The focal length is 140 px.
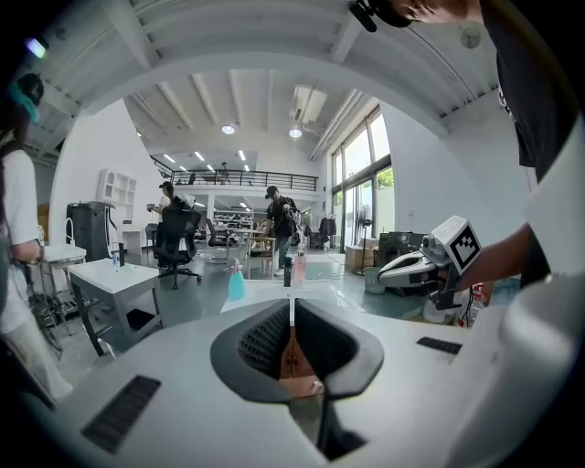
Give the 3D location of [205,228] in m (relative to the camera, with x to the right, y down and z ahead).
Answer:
(-4.359, -0.207, 6.287)

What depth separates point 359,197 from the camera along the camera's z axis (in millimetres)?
4410

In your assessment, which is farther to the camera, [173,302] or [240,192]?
[240,192]

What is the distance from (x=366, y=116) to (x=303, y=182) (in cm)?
430.0

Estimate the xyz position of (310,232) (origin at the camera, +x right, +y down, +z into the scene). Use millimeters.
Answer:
(830, 20, 6352)

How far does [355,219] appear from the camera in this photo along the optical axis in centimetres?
461.9

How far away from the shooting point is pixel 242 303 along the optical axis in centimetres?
58.7

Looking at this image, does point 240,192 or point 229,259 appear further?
point 240,192

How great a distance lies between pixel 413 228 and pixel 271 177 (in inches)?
250.32

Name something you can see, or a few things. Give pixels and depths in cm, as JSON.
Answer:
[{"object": "bottle", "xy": [237, 281], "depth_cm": 62.2}]

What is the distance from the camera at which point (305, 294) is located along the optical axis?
74.5 centimetres

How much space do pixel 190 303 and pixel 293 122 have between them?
7.683 metres

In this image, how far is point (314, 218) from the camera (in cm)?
733.4

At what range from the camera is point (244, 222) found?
22.090 feet

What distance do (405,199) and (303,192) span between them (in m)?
5.173

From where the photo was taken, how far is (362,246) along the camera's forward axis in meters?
3.281

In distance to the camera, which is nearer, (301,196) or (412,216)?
(412,216)

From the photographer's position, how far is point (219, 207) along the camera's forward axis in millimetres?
7588
